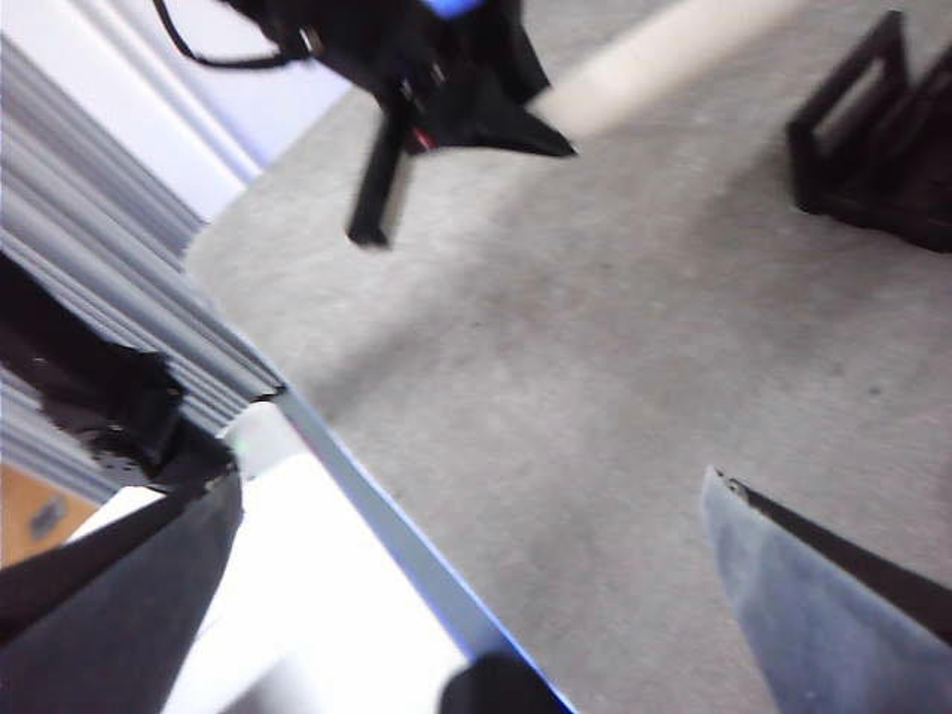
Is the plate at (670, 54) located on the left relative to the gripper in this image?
No
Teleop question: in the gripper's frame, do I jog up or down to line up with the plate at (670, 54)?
Up
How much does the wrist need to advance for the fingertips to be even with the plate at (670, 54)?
25.4 centimeters
